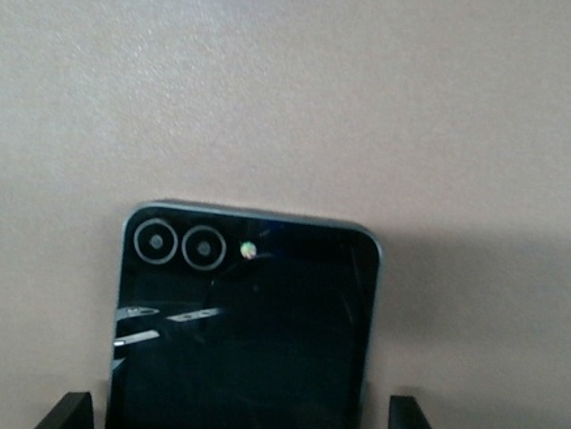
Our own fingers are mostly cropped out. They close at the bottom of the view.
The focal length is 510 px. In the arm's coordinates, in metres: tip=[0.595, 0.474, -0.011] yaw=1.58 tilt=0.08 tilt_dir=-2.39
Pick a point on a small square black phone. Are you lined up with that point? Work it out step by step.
Small square black phone: pixel (244, 308)
Spot straight below the gripper: (245, 408)
Gap right in the picture ≈ 0.002 m
Gap up in the picture ≈ 0.037 m
Picture right, in the arm's axes = (cos(yaw), sin(yaw)) = (cos(1.58), sin(1.58)) = (-0.009, 1.000)
Picture up, in the arm's axes = (-sin(yaw), cos(yaw)) = (-1.000, -0.009)
Move = gap right * picture right + gap up * picture up = 0.002 * (-0.009, 1.000) + 0.037 * (-1.000, -0.009) = (-0.037, 0.002) m
Target = tip + move = (0.595, 0.474) + (-0.037, 0.002) = (0.558, 0.476) m
Distance to move = sqrt((-0.037)^2 + 0.002^2) = 0.037 m
Lined up (within 0.02 m)? 0.037 >= 0.02, so no
